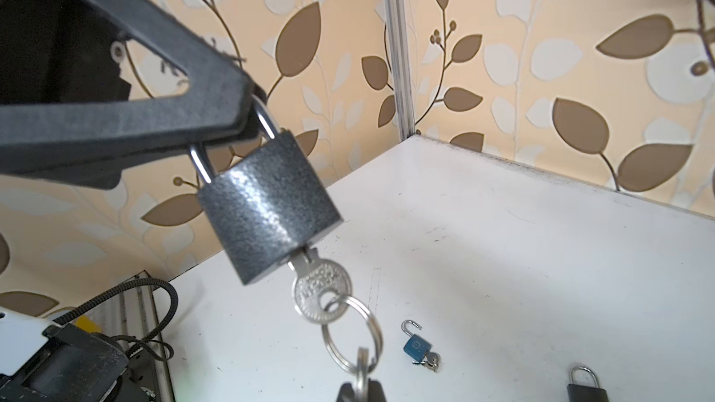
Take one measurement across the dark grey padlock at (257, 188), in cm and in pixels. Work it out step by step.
Real span ≈ 3.1 cm
Edges: (208, 218), (306, 159)
Span in pixels = √((306 - 208)² + (218 - 159)²) = 114 px
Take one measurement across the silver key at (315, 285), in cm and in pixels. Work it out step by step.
Real span ≈ 1.8 cm
Edges: (292, 288), (350, 282)
Span in pixels = √((350 - 292)² + (288 - 282)²) = 58 px
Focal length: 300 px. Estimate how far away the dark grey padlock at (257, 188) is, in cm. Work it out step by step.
Distance = focal length · real span / span in pixels = 300 · 3.1 / 114 = 8.2 cm
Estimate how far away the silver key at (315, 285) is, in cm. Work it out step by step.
Distance = focal length · real span / span in pixels = 300 · 1.8 / 58 = 9.3 cm
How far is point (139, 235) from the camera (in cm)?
57.9
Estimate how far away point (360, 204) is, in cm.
63.7
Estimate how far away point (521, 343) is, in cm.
35.5
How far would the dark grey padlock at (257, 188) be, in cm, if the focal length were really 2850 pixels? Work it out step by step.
Distance = focal length · real span / span in pixels = 2850 · 3.1 / 114 = 77.5 cm
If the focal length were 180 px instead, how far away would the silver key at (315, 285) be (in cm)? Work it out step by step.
Distance = focal length · real span / span in pixels = 180 · 1.8 / 58 = 5.6 cm
